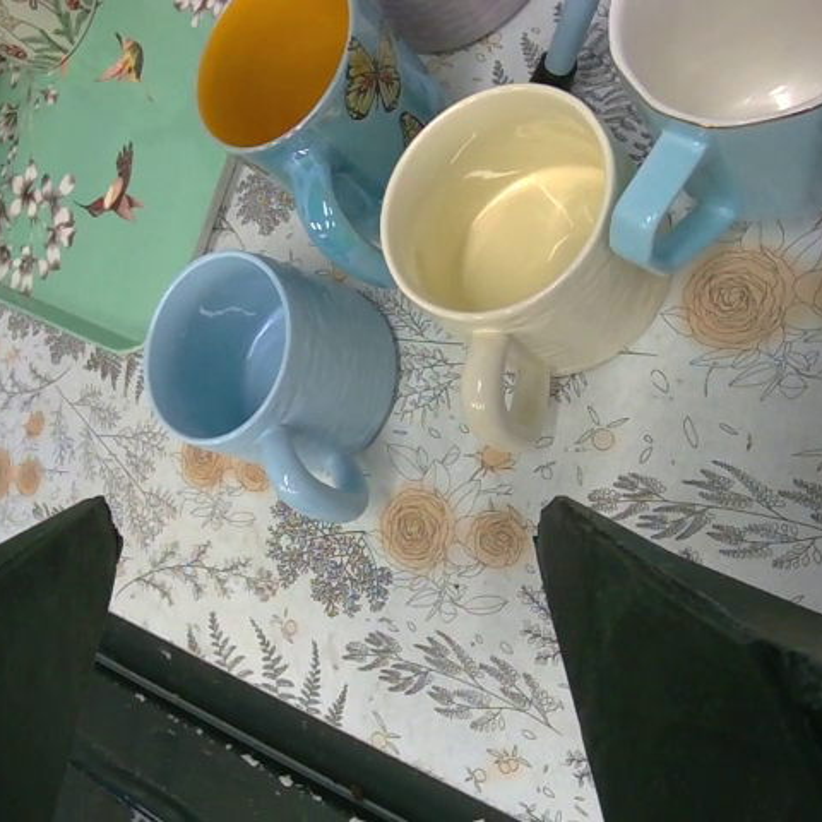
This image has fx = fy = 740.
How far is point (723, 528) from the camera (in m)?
0.289
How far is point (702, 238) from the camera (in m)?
0.263
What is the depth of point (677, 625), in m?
0.089
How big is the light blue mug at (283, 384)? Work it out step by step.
Real size ≈ 12.3 cm
Edges: (149, 333), (382, 423)
Size in pixels = √((382 − 149)² + (423 − 333)²) = 250 px
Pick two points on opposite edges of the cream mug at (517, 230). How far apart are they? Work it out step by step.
Real size ≈ 11.9 cm
Edges: (454, 104), (587, 367)
Size in pixels = √((587 − 454)² + (367 − 104)²) = 295 px
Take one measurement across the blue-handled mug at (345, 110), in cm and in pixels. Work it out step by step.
Real size ≈ 7.9 cm
Edges: (275, 177), (410, 51)
Size in pixels = √((410 − 275)² + (177 − 51)²) = 185 px
